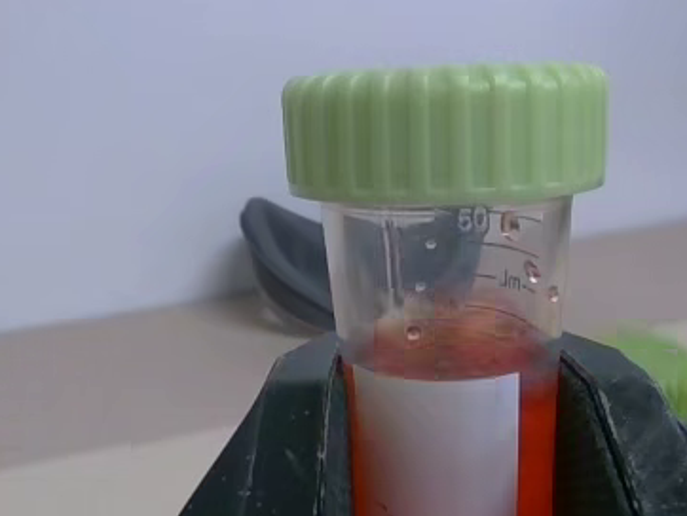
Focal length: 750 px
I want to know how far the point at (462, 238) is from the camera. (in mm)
Looks like 71 mm.
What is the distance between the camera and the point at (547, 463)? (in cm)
Roughly 7.9 cm from the viewpoint.
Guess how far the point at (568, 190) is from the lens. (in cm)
I'd estimate 7.0 cm.
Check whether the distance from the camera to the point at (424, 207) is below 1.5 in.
No.
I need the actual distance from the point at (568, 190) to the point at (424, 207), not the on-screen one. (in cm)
Around 1.4 cm, point to point.
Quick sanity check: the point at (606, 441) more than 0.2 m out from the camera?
No.
